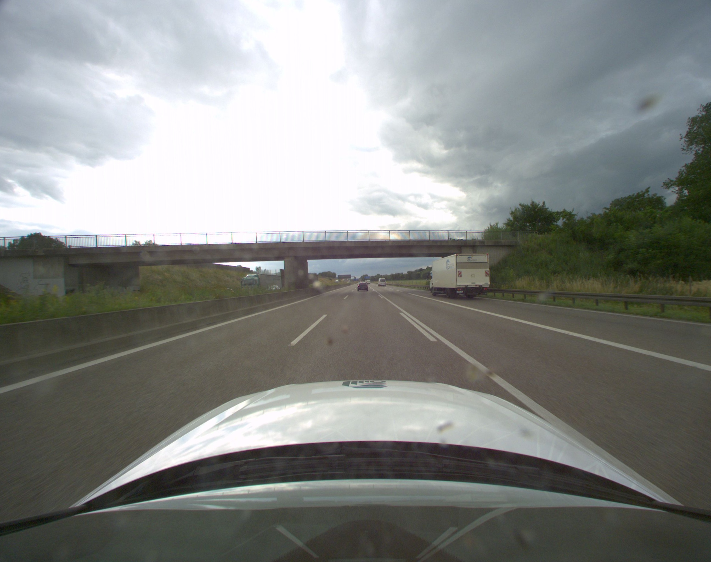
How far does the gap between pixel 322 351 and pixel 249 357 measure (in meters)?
1.52

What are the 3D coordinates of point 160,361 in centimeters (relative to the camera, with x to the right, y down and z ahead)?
(-406, 164, 539)

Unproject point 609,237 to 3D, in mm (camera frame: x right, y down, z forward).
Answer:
(27155, -4496, 28996)

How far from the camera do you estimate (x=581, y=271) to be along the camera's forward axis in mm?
25406

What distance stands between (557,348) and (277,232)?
90.9ft

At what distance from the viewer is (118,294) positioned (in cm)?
3193

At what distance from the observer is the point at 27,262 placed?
84.2 feet

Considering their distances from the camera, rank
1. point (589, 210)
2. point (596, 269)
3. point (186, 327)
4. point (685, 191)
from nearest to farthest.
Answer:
point (186, 327) → point (596, 269) → point (589, 210) → point (685, 191)

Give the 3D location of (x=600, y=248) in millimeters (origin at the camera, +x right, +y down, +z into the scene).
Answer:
(26645, -3366, 29507)

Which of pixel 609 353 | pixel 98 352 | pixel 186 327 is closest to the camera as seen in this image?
pixel 609 353

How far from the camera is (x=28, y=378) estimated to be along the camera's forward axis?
4566 millimetres

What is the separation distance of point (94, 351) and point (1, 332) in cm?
156

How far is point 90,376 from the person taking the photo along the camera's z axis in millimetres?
4564

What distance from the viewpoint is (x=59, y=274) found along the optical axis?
26.1 m

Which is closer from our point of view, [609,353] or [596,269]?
[609,353]

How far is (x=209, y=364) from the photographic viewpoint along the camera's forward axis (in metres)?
5.10

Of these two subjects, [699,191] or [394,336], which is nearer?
[394,336]

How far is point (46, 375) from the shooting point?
15.2ft

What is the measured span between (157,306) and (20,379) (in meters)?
3.85

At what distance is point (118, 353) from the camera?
6.18 metres

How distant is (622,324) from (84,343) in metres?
14.3

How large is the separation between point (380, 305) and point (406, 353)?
36.0 feet

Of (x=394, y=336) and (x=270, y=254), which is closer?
(x=394, y=336)
